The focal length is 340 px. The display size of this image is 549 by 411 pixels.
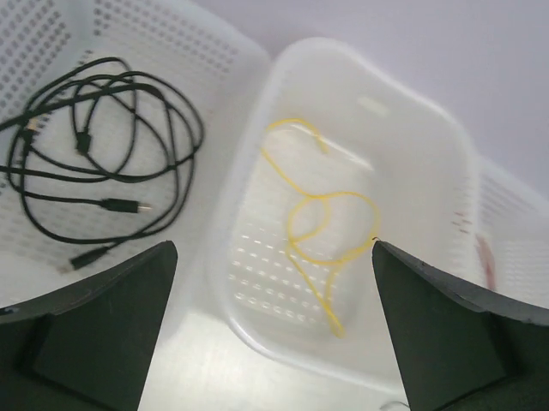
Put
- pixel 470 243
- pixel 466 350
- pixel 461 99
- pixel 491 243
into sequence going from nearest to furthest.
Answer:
pixel 466 350, pixel 470 243, pixel 461 99, pixel 491 243

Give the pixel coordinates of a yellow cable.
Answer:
[322, 223]

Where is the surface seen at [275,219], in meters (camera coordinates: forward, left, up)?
(0.462, -0.014, -0.007)

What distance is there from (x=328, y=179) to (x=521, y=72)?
10.39 inches

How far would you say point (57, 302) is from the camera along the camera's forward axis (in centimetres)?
8.2

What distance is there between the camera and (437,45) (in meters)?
0.362

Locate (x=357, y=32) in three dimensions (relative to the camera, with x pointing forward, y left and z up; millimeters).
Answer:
(377, -107, 211)

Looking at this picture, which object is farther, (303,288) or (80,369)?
(303,288)

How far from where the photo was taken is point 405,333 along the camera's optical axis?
0.365 feet

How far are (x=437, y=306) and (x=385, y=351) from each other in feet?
1.114

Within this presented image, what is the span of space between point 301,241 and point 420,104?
0.792 feet

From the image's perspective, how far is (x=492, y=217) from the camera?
0.588 m

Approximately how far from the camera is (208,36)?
1.325 feet

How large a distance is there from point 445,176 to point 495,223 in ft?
0.831

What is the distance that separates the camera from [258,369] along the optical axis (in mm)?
408

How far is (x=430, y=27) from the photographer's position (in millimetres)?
346

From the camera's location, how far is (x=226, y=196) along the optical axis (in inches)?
11.22

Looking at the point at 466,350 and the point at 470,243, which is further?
the point at 470,243
